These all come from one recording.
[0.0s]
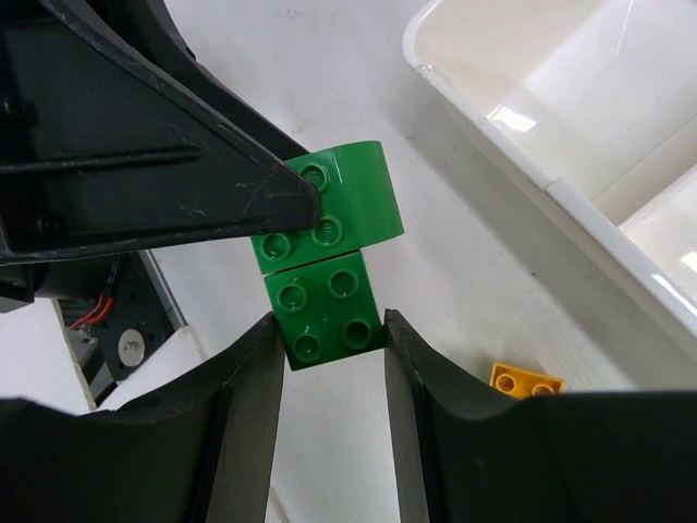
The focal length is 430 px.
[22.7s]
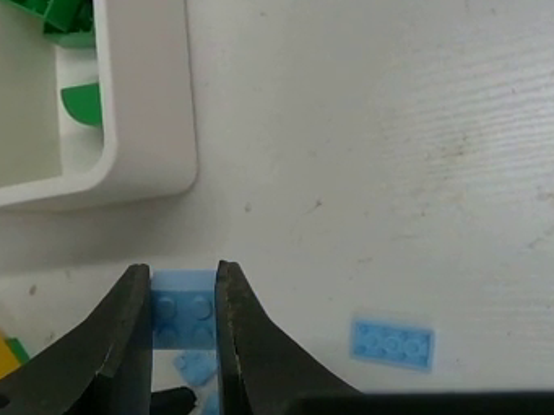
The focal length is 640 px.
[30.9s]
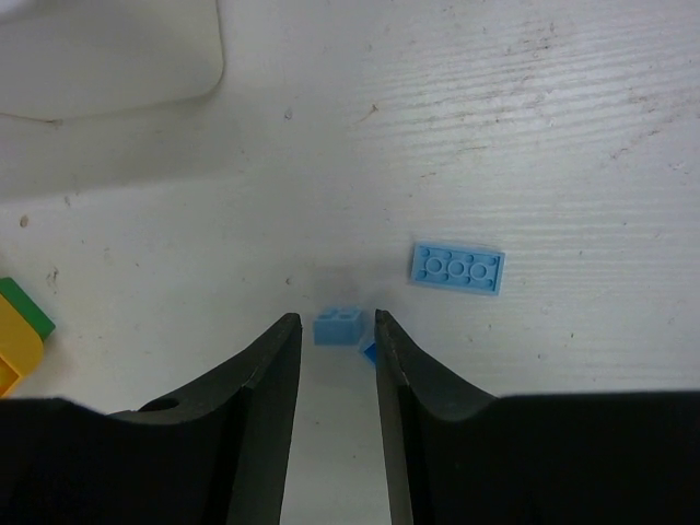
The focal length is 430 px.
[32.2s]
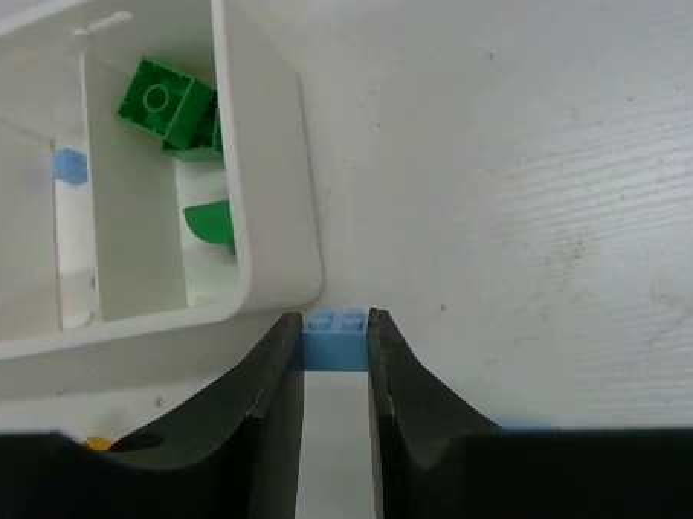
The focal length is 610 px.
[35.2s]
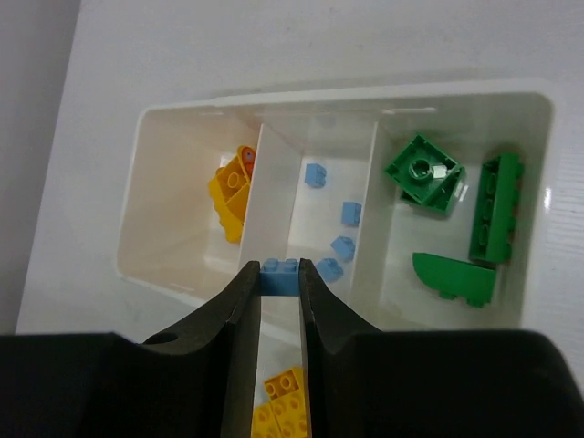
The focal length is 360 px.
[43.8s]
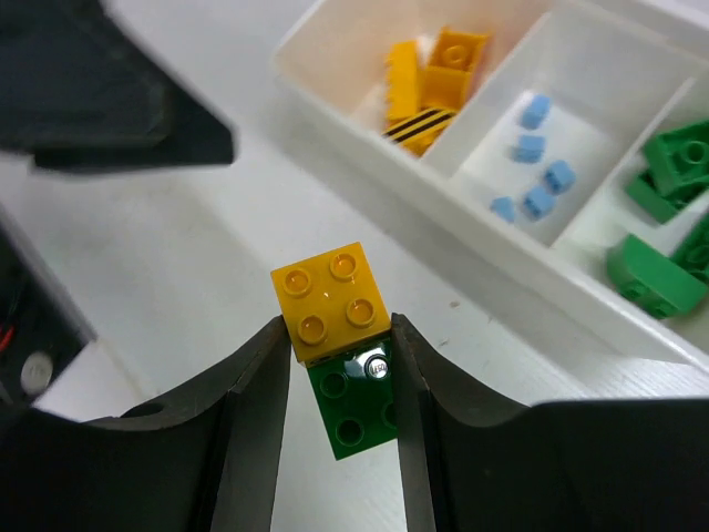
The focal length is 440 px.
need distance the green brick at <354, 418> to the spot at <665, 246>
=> 23.5 cm
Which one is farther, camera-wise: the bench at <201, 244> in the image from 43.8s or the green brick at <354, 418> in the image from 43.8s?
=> the bench
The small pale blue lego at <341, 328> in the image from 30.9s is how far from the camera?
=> 16.3 cm
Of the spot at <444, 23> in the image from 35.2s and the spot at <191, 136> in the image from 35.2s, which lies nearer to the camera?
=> the spot at <444, 23> in the image from 35.2s
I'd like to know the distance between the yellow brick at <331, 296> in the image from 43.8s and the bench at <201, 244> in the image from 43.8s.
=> 24.4 cm
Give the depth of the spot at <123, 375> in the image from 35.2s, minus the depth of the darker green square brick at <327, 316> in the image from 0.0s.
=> -9.7 cm
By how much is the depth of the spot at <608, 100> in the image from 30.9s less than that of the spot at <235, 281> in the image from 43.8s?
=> 19.0 cm
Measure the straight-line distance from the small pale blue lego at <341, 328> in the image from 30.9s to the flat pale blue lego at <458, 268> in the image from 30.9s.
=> 4.9 cm
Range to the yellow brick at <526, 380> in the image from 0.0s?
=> 19.9 cm
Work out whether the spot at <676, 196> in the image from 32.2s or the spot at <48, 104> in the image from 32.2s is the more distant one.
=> the spot at <48, 104> in the image from 32.2s
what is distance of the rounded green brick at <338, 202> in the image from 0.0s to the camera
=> 12.7 cm
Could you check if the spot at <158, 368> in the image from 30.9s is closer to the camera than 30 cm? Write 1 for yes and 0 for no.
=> 1
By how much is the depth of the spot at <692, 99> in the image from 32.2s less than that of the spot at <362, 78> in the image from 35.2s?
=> 5.6 cm
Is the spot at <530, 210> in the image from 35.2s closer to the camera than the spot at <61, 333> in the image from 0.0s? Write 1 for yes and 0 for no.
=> 1
